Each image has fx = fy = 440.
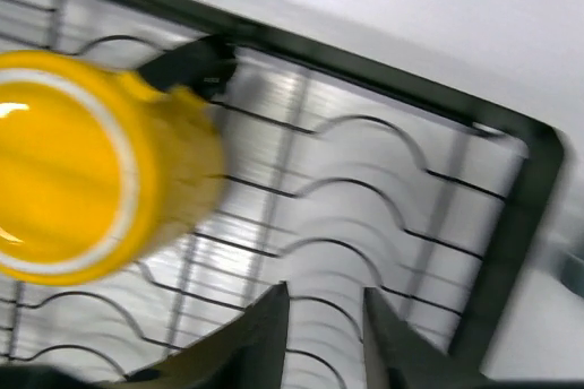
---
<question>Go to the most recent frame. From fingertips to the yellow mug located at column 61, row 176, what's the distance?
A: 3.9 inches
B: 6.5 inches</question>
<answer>A</answer>
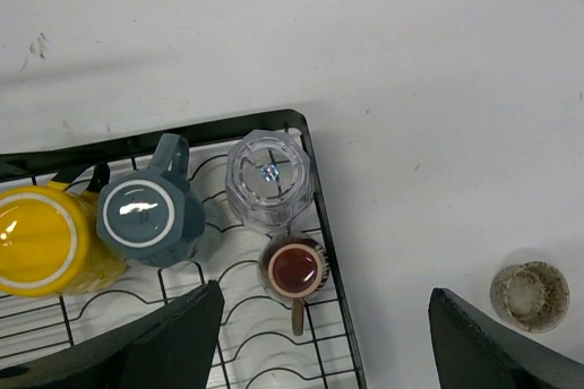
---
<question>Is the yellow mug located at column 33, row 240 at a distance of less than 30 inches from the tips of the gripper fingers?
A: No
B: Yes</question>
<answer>B</answer>
